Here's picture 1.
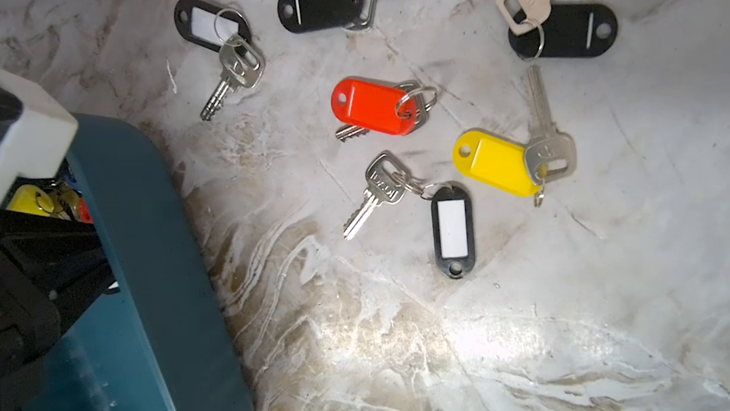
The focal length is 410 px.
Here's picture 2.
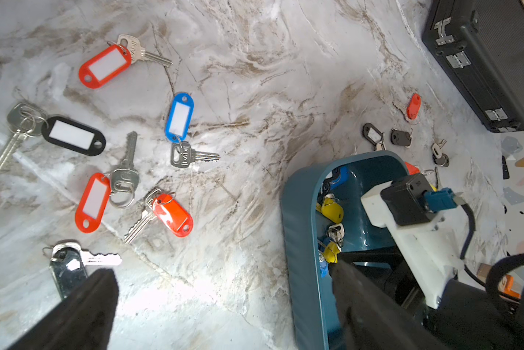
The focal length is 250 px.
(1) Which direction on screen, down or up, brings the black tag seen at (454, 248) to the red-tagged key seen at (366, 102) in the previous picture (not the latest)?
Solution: up
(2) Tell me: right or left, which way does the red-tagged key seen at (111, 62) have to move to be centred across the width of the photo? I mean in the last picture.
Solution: right
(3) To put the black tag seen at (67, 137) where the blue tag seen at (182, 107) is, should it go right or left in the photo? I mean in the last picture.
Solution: right
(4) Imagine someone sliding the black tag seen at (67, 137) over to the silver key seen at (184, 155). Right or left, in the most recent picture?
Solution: right
